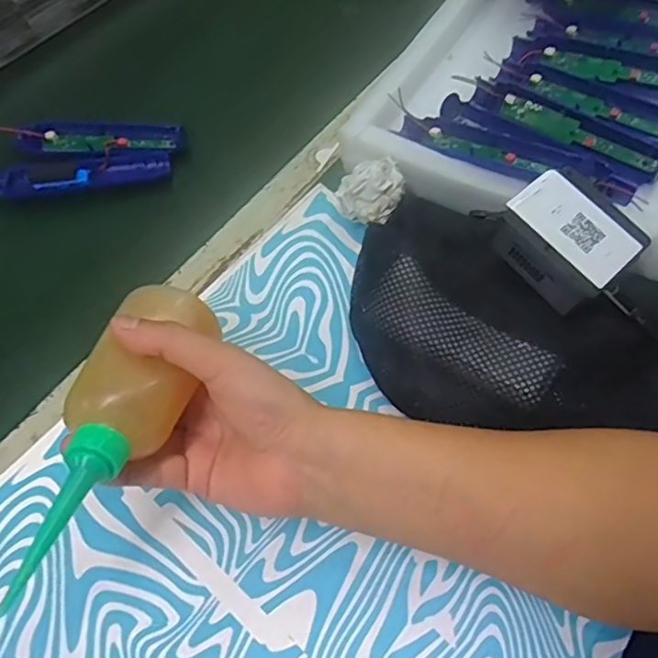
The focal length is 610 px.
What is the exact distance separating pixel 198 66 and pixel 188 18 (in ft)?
0.251

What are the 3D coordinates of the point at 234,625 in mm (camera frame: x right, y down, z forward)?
(-54, 172, 367)

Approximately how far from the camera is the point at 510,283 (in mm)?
394

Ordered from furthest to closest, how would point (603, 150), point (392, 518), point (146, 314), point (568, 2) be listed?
point (568, 2) > point (603, 150) > point (146, 314) > point (392, 518)

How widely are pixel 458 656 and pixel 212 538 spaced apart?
162mm

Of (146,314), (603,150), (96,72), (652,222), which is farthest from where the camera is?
(96,72)

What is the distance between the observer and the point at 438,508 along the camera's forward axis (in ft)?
1.023

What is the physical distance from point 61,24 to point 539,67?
0.563 meters

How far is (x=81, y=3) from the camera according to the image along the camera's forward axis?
2.416 ft

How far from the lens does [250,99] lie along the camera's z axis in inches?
42.81

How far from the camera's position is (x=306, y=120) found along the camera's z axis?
109.4 cm

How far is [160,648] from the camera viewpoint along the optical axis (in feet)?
1.206

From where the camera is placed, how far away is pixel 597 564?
30.0 centimetres

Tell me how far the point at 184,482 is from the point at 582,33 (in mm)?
508

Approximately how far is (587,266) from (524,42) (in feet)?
0.945

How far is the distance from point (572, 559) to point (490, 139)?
31.8cm

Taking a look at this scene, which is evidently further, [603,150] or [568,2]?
[568,2]

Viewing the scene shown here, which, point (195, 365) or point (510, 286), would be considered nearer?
point (195, 365)

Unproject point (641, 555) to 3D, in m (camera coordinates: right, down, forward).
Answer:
(0.154, 0.111, 0.294)

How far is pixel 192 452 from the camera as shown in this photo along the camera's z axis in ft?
1.222

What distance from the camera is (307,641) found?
1.167ft

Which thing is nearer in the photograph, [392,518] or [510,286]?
[392,518]

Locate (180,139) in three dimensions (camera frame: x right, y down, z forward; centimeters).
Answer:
(-13.9, -17.9, 57.5)
